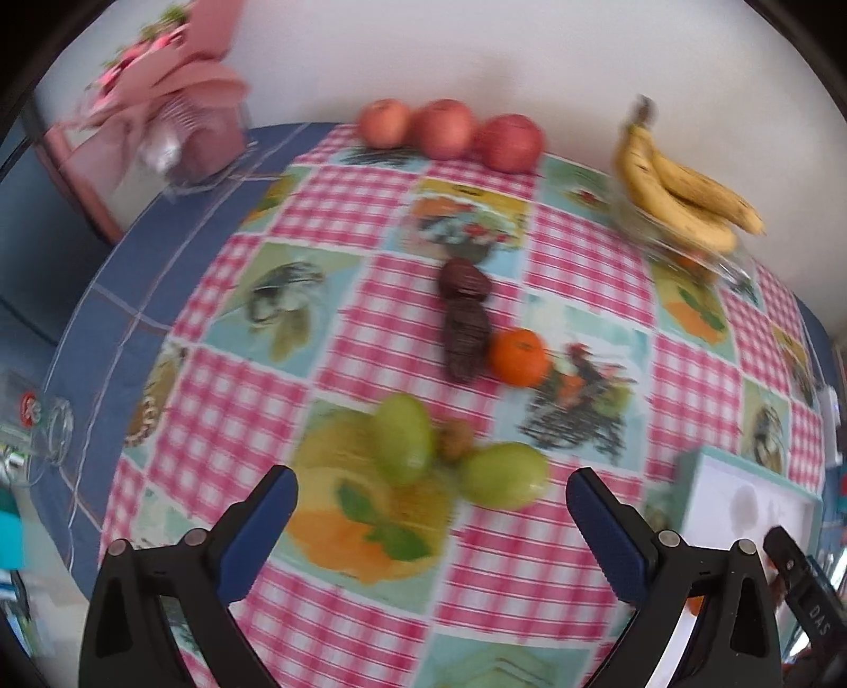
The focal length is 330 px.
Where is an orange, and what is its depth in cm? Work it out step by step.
Position in the image: (519, 359)
Endpoints: (488, 357), (548, 357)
Apparent size = 548 - 488 = 60 px
Physical size: about 3.8 cm
Distance from the camera = focal length * physical size / apparent size = 330 * 3.8 / 60 = 20.9 cm
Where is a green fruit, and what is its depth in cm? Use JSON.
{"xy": [504, 476], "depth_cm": 16.2}
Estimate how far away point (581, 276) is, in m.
0.248
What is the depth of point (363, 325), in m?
0.234
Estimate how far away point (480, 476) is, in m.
0.165
